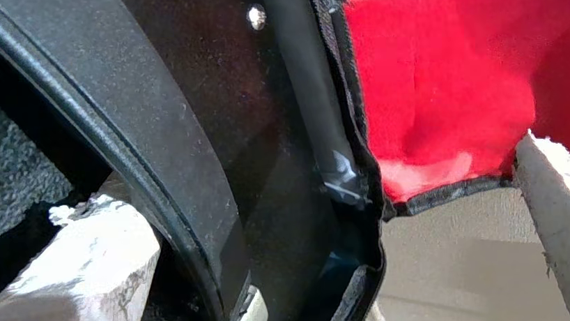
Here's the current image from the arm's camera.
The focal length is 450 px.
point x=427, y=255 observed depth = 42.4 centimetres.
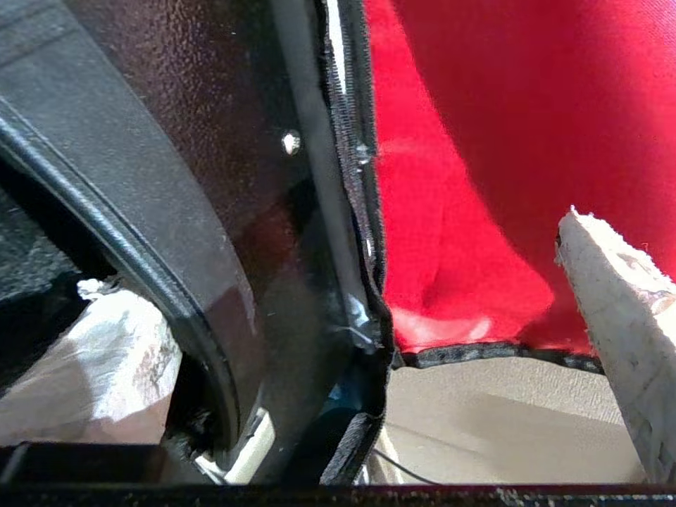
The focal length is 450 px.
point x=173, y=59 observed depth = 11.5 centimetres.
